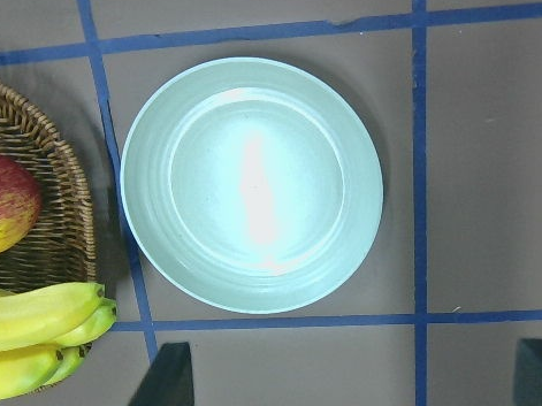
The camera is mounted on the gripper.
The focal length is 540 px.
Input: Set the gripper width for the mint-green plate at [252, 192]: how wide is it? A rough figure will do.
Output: It measures about 193 mm.
